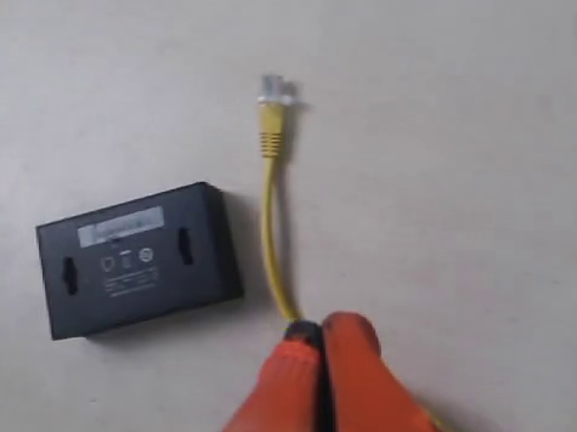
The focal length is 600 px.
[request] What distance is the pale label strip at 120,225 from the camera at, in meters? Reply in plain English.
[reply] The camera is separated from the pale label strip at 120,225 by 0.27 meters.
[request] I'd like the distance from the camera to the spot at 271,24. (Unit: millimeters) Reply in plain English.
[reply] In camera coordinates, the spot at 271,24 has a depth of 299 millimeters.
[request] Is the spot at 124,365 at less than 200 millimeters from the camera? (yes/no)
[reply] no
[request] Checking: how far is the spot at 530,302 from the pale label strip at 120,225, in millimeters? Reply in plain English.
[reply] The segment joining the spot at 530,302 and the pale label strip at 120,225 has a length of 180 millimeters.
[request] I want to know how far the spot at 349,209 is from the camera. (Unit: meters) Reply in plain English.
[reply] The estimated depth of the spot at 349,209 from the camera is 0.27 meters.
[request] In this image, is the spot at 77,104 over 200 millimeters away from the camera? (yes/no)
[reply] yes
